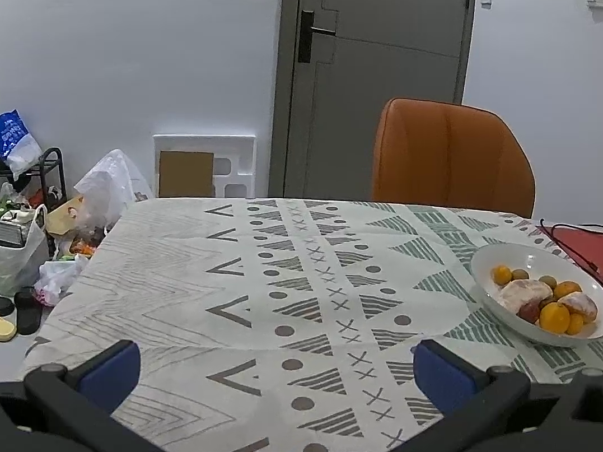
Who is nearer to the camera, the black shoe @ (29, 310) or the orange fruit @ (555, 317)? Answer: the orange fruit
